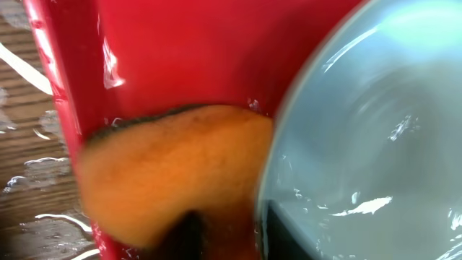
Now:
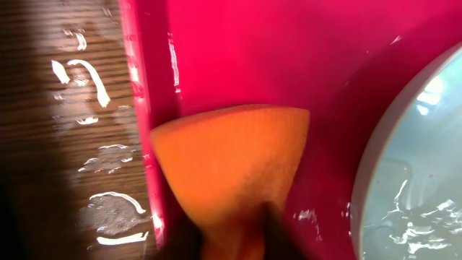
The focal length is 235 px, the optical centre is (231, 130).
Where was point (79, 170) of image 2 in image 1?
[2, 192]
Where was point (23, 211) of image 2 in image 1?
out of view
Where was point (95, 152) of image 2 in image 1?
[21, 169]
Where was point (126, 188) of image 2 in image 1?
[67, 208]
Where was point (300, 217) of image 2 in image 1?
hidden
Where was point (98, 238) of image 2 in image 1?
out of view
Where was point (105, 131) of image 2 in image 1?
[31, 142]
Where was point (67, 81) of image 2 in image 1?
out of view
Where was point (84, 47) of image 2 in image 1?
out of view
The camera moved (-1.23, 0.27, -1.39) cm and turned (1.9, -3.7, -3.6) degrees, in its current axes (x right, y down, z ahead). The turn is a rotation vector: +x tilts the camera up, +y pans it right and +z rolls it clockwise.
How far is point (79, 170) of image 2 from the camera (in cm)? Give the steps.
In image 1: (2, 192)
Lens distortion: small
With the camera's turn undone = (2, 192) rotated by (-1.9, 3.7, 3.6) degrees = (25, 183)
Parallax in x = 25 - 79 = -54 px
Pixels from centre = 25 - 231 = -206 px
Depth = (focal length × move right - pixels from centre × move ahead) / parallax = (235 × (-1.23) - (-206) × (-1.39)) / (-54) = (-289.05 - 286.34) / (-54) = -575.39 / (-54) = 10.7 cm
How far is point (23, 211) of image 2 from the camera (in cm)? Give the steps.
In image 1: out of view, so can't triangulate
Depth by eye ≈ 10.6 cm
